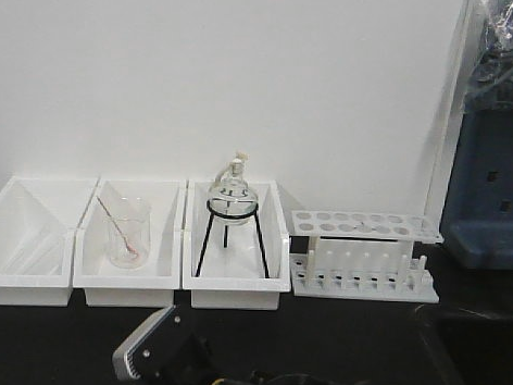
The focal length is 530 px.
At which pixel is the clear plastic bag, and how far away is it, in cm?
(509, 74), 76.2 cm
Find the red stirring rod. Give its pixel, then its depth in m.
(133, 250), 0.921 m
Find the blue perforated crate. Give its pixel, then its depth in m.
(492, 219), 0.929 m
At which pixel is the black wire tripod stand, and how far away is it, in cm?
(254, 214), 95.3 cm
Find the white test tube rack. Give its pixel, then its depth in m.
(357, 255), 0.865 m
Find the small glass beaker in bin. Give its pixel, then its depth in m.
(130, 218), 0.965 m
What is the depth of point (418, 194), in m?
0.952
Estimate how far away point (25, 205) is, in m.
0.963
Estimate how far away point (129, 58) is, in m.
0.862
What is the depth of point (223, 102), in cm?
89.0
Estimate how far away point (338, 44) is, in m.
0.845
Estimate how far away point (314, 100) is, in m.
0.879
